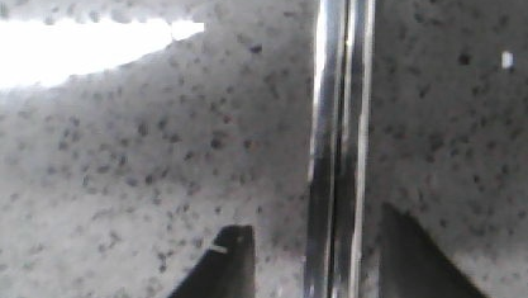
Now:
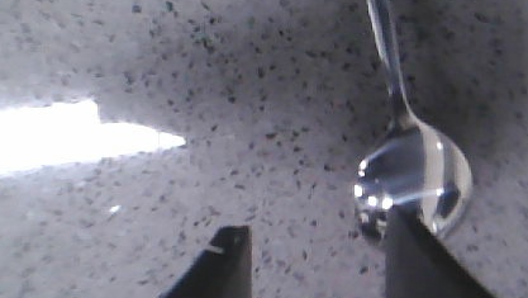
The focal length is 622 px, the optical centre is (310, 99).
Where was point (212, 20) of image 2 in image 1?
out of view
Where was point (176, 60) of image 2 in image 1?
[500, 127]
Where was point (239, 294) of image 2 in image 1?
on the gripper
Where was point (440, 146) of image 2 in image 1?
out of view
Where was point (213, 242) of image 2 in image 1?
on the gripper
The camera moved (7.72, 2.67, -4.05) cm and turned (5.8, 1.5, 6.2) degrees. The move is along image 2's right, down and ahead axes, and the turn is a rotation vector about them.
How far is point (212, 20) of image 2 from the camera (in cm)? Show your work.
Same point in image 1: out of view, so can't triangulate
Depth ≈ 17.6 cm
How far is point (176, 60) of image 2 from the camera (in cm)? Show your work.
Same point in image 1: (500, 127)
Lens distortion: small
With the camera's turn undone = (500, 127) rotated by (-5.8, -1.5, -6.2) degrees = (489, 170)
Parallax in x = 489 - 176 = 313 px
Pixels from centre = 489 - 310 = 179 px
Depth = (focal length · move right - pixels from centre · move ahead) / parallax = (622 · 7.72 - 179 · (-4.05)) / 313 = (4801.84 - (-724.95)) / 313 = 5526.79 / 313 = 17.7 cm
